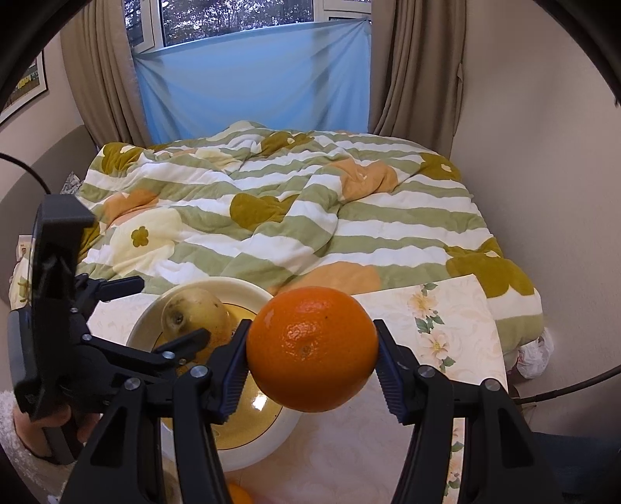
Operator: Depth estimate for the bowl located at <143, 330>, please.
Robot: Roughly 213 mm.
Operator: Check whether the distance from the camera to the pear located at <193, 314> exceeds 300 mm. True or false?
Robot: False.
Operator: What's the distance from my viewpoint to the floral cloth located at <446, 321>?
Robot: Roughly 243 mm.
